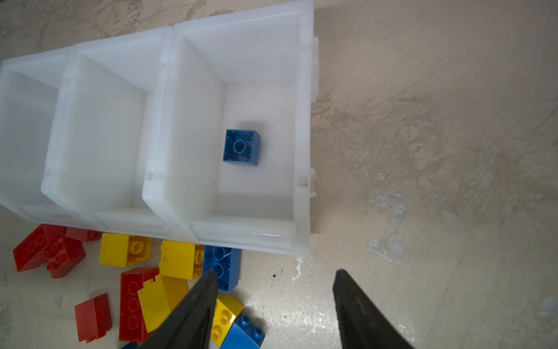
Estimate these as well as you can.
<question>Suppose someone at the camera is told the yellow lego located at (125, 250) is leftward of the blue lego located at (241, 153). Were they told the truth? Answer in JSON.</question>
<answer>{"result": "yes"}</answer>
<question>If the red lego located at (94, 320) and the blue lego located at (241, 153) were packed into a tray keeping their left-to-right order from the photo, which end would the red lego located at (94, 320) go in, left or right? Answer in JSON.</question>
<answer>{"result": "left"}</answer>
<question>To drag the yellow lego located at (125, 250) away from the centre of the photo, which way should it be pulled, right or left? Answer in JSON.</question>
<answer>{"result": "left"}</answer>
